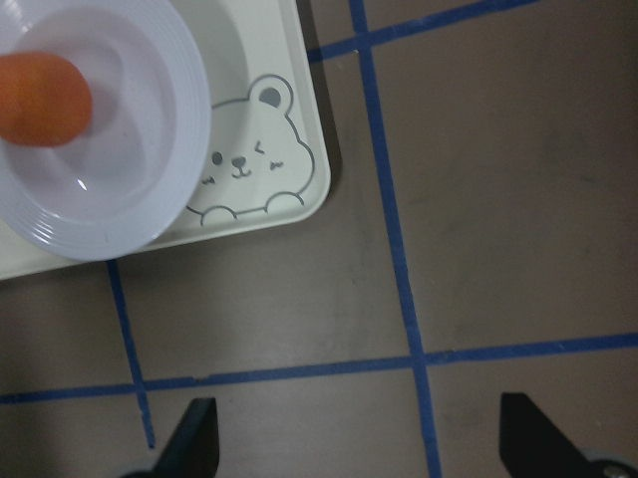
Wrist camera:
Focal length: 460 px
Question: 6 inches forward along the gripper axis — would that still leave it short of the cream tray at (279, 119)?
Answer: yes

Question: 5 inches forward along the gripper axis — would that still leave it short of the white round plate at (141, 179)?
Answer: yes

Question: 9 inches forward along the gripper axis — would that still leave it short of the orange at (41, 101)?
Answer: no

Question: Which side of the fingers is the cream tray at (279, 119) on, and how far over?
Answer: Should be 4.4 centimeters to the left.

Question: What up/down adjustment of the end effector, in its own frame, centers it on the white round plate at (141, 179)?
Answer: It's 8.1 centimeters up.

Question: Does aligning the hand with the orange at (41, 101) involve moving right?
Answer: no

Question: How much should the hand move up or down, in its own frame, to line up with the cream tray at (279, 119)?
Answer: It's 12.7 centimeters up.

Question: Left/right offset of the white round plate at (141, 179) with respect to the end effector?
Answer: 15.7 centimeters to the left, approximately.

